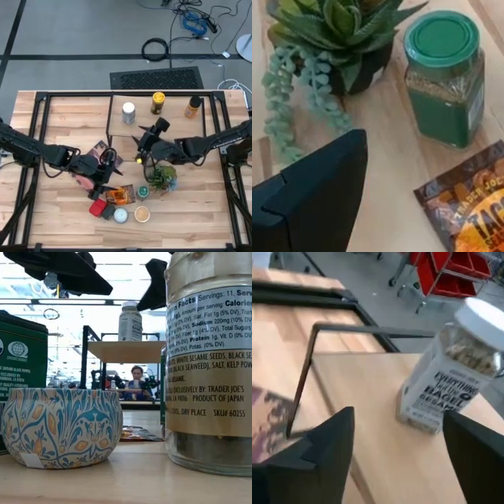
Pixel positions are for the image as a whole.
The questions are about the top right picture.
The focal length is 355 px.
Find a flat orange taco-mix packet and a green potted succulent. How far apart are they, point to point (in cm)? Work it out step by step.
Flat orange taco-mix packet: at (503, 220), depth ≈ 23.9 cm
Green potted succulent: at (330, 30), depth ≈ 25.1 cm
Gap in the image plane ≈ 17.8 cm
Depth gap = 25.1 - 23.9 = 1.2 cm
Total distance = √(gap in the image plane² + depth gap²) = √(17.8² + 1.2²) = 17.8 cm
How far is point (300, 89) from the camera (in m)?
0.333
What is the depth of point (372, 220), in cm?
25.7
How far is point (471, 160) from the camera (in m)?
0.270
